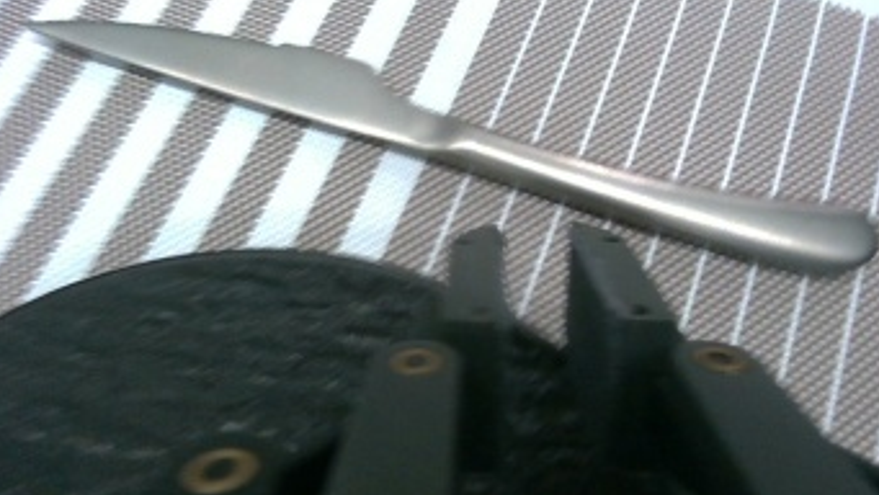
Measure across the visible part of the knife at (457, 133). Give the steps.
True size ~ 22.1 cm
Edge pixels: (79, 19), (869, 257)
Size in pixels = sqrt((869 - 79)**2 + (257 - 19)**2) = 825 px
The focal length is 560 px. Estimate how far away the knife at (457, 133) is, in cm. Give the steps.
Depth = focal length * true size / size in pixels = 560 * 22.1 / 825 = 15.0 cm
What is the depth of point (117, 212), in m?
0.145
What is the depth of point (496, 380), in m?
0.076
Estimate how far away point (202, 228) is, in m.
0.143
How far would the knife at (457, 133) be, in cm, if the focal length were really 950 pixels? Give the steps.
Depth = focal length * true size / size in pixels = 950 * 22.1 / 825 = 25.4 cm
